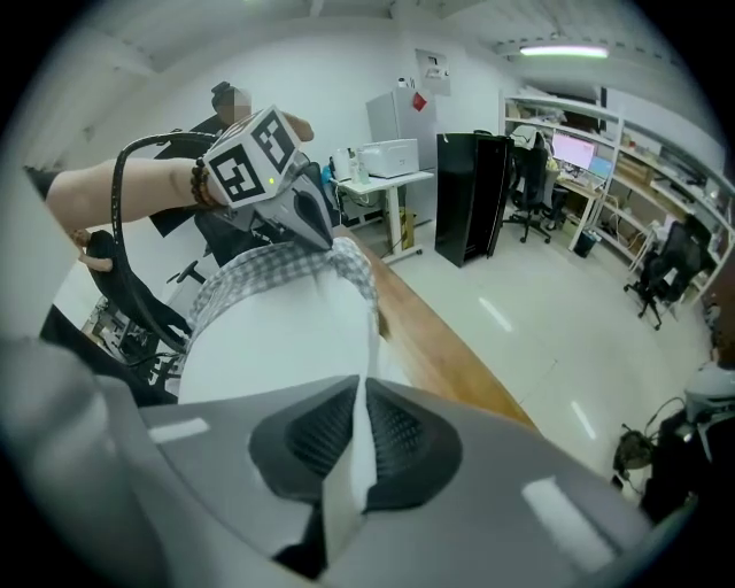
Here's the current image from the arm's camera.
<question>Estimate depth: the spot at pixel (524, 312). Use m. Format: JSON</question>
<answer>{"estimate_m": 0.972}</answer>
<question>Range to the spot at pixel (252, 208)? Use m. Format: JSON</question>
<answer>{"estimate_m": 0.168}</answer>
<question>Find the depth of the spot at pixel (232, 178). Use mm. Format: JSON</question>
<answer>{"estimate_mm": 123}</answer>
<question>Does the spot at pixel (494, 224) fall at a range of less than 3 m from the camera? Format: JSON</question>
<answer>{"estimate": true}</answer>
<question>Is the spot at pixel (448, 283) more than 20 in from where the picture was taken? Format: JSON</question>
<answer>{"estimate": true}</answer>
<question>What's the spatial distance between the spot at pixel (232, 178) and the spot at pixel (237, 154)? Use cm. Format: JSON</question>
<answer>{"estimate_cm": 2.7}</answer>
